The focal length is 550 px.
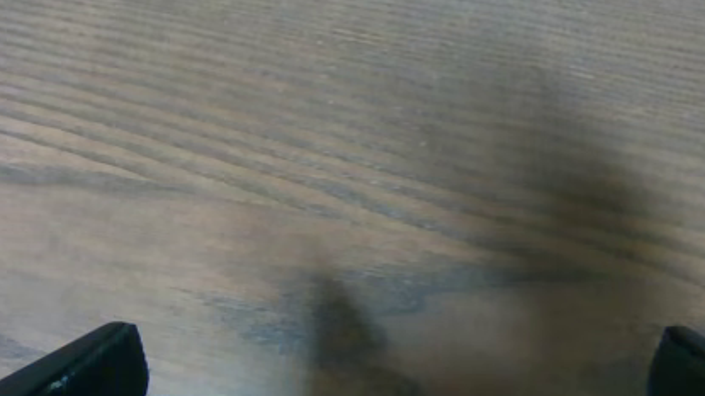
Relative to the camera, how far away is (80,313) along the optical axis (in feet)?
0.62

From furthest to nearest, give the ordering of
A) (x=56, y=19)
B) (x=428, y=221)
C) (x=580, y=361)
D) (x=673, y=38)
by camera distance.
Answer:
(x=56, y=19) → (x=673, y=38) → (x=428, y=221) → (x=580, y=361)

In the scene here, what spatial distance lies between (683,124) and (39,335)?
234 mm

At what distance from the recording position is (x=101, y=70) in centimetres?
22.6

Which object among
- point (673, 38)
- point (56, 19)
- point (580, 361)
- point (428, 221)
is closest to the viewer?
point (580, 361)

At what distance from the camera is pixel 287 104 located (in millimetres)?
213

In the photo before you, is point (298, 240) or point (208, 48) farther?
point (208, 48)

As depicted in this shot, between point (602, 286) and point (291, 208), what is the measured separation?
0.11m

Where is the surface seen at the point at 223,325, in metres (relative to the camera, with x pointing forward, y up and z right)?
(0.182, -0.040, -0.041)

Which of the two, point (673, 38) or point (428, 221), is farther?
point (673, 38)

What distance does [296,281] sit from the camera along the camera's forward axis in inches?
7.30

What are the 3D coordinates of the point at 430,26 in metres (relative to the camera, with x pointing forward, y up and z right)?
(0.222, 0.071, 0.032)

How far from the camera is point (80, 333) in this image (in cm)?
18.5

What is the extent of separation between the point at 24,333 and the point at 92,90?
0.09 metres

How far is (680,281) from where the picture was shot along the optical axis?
17.3cm

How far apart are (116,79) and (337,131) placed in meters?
0.09

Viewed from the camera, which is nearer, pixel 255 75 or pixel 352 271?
pixel 352 271

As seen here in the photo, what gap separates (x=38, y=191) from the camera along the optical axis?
207 millimetres

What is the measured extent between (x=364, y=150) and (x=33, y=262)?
0.12 metres

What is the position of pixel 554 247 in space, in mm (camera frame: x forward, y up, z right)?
(182, -16, 68)

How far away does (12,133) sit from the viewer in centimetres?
21.8

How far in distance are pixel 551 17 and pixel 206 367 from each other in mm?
184

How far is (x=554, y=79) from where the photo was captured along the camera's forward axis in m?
0.21
